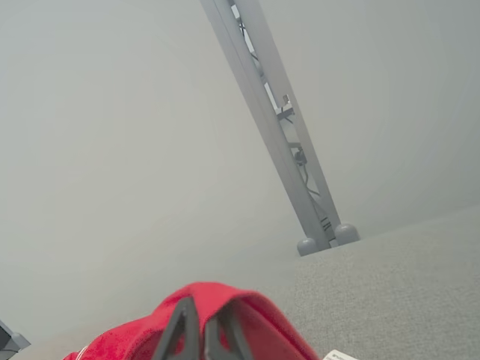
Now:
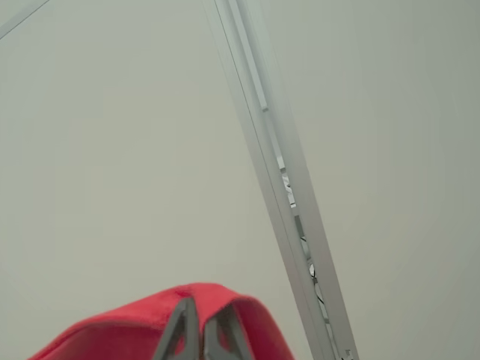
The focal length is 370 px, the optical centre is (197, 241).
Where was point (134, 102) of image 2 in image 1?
out of view
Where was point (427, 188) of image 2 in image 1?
out of view
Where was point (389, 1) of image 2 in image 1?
out of view
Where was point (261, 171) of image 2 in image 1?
out of view
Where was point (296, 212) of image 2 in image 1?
out of view
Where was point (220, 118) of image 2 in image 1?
out of view
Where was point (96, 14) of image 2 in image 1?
out of view
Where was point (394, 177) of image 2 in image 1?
out of view
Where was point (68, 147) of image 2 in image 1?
out of view
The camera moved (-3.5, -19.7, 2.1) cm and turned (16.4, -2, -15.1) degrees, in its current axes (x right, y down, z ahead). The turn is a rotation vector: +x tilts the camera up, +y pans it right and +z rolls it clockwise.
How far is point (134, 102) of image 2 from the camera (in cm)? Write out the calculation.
Match in image 1: out of view, so can't triangulate
Depth by eye ≈ 65.7 cm
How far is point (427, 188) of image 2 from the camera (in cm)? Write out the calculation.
Match in image 1: out of view, so can't triangulate
Depth by eye ≈ 51.7 cm
